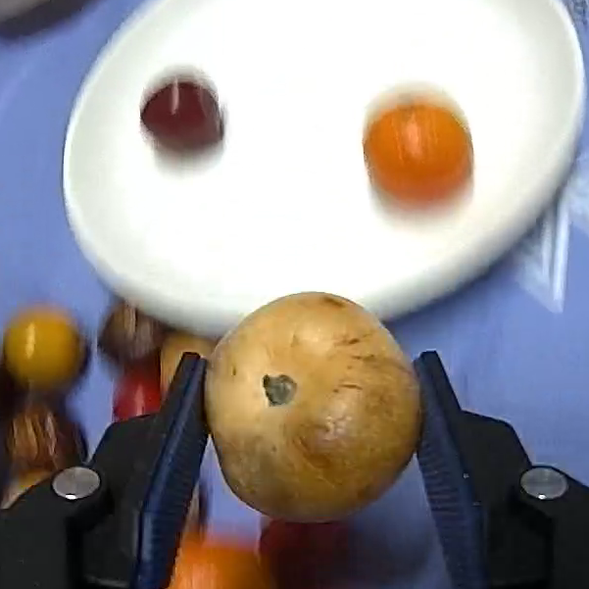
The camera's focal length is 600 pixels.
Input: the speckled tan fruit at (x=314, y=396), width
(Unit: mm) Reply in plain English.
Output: The speckled tan fruit at (x=314, y=396) is roughly 38 mm across.
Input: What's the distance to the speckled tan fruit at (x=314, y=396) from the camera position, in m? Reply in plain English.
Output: The camera is separated from the speckled tan fruit at (x=314, y=396) by 0.098 m.
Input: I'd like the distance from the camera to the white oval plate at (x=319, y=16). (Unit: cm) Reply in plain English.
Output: From the lens, the white oval plate at (x=319, y=16) is about 33.5 cm away.
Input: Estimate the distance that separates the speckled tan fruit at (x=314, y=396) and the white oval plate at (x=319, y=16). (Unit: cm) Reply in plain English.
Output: The straight-line distance between the speckled tan fruit at (x=314, y=396) and the white oval plate at (x=319, y=16) is 28.0 cm.
